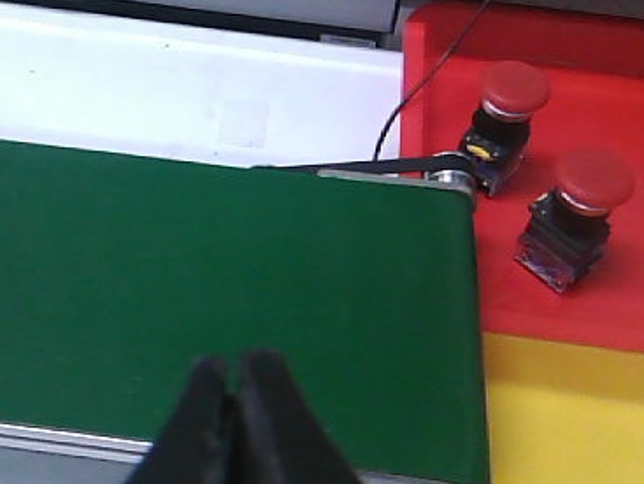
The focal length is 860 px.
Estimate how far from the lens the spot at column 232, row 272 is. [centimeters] 39.1 centimeters
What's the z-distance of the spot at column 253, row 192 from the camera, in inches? 16.5 inches
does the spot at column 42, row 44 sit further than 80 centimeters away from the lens no
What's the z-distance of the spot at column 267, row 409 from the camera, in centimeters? 9.6 centimeters
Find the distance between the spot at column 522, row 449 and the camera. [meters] 0.432 meters
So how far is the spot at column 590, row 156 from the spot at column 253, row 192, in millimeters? 169 millimeters
